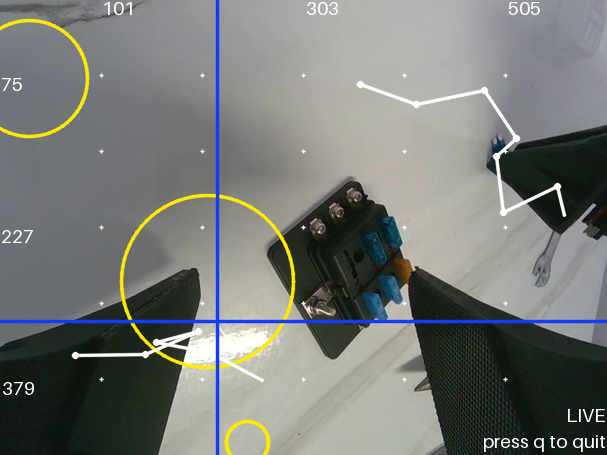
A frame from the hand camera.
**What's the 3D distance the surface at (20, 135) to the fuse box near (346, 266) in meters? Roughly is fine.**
0.15 m.

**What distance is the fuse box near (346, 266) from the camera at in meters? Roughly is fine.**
0.19 m.

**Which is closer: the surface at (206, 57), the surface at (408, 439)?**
The surface at (206, 57).

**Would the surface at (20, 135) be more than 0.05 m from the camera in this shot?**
Yes.

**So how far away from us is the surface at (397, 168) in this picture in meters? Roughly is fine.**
0.25 m.

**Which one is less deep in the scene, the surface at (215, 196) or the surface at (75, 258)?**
The surface at (75, 258).

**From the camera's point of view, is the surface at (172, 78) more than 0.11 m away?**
Yes.

